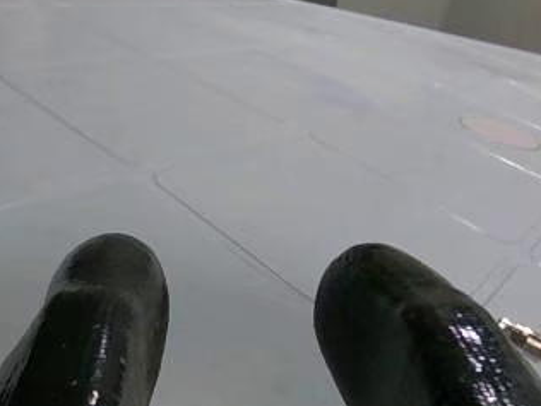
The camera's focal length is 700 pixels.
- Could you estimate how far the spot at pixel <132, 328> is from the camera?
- 0.074 m
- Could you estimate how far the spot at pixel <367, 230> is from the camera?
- 0.262 m
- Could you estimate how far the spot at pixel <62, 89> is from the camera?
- 0.312 m
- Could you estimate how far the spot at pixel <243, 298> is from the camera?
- 0.196 m
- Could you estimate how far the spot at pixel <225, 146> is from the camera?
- 0.303 m
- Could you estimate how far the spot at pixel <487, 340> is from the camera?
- 0.074 m
